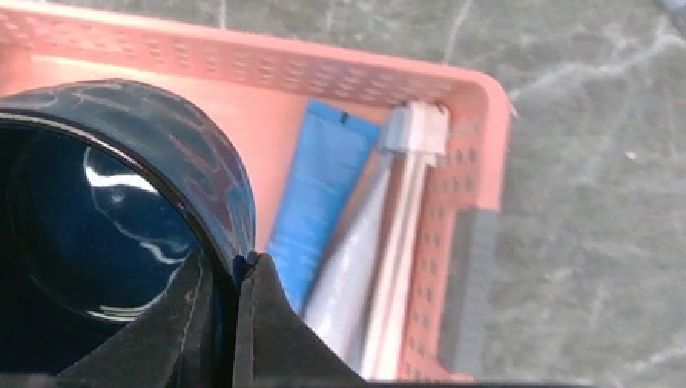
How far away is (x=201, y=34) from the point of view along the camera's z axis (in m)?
0.307

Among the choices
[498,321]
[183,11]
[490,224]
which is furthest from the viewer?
[498,321]

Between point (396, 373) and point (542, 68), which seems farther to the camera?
point (542, 68)

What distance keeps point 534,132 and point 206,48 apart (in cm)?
21.0

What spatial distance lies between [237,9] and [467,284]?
0.207 metres

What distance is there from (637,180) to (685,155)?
0.034 m

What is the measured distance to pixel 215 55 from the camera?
0.335 m

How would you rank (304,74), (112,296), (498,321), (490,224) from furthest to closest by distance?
(498,321), (304,74), (490,224), (112,296)

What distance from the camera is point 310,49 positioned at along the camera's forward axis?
0.316 metres

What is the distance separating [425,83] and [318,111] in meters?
0.072

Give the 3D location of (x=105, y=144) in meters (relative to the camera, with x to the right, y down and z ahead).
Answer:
(-0.044, -0.009, 0.118)

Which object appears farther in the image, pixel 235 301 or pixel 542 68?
pixel 542 68

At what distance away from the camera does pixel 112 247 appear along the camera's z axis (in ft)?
0.640

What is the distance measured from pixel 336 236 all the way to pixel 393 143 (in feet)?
0.201

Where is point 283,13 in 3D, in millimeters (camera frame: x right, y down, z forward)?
(-37, -109, 398)

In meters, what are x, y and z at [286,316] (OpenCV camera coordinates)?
(-0.009, 0.019, 0.102)

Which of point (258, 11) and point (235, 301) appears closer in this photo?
point (235, 301)

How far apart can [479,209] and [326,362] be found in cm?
25.1

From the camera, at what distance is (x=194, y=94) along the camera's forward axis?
1.264ft

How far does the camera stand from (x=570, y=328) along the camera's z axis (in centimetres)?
42.2

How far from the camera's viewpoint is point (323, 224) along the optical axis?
1.227 feet

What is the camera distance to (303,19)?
40.0cm

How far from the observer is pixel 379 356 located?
0.386 m
